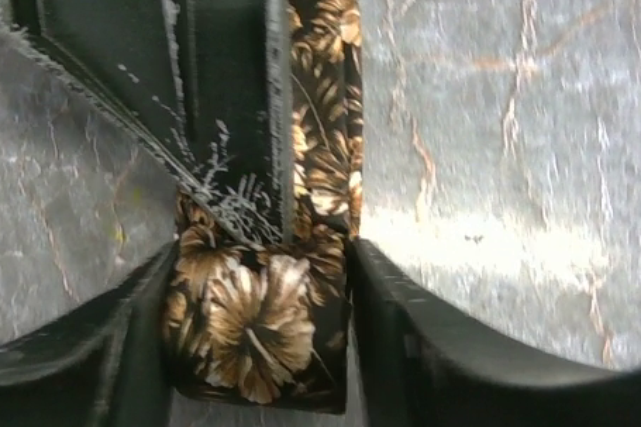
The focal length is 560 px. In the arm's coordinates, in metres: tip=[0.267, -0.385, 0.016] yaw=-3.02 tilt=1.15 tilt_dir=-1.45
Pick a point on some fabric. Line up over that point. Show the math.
Fabric: pixel (255, 316)
Spot straight below the gripper: (268, 254)
Gap right in the image: about -0.002 m
Gap up in the image: about -0.017 m
Image right, in the arm's axes = (cos(yaw), sin(yaw)) = (cos(-3.02), sin(-3.02)) = (-0.993, -0.121)
Image up, in the arm's axes = (-sin(yaw), cos(yaw)) = (0.121, -0.993)
Move = gap right * image right + gap up * image up = -0.002 * (-0.993, -0.121) + (-0.017) * (0.121, -0.993) = (0.000, 0.017) m
Target = tip + move = (0.267, -0.385) + (0.000, 0.017) = (0.267, -0.368) m
Length of the move = sqrt(0.000^2 + 0.017^2) = 0.017 m
Already lined up (within 0.02 m)? 0.017 < 0.02, so yes
